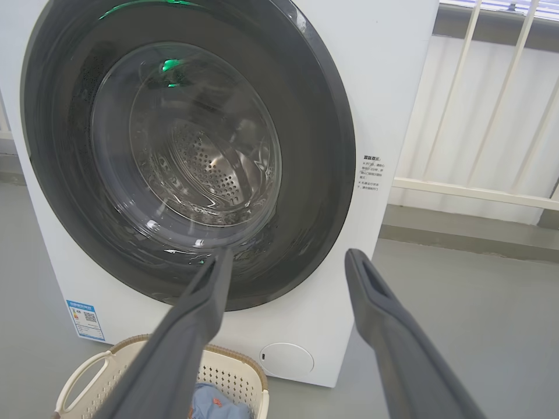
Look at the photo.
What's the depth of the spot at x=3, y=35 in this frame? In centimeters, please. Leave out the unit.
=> 36.0
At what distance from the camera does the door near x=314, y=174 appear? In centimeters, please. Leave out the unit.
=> 34.9
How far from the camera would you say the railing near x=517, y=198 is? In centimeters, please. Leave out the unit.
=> 117.5
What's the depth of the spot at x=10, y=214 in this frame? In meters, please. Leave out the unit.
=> 1.056
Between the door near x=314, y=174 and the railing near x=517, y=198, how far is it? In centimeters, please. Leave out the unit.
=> 126.3
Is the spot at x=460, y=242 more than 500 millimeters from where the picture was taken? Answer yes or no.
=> Yes
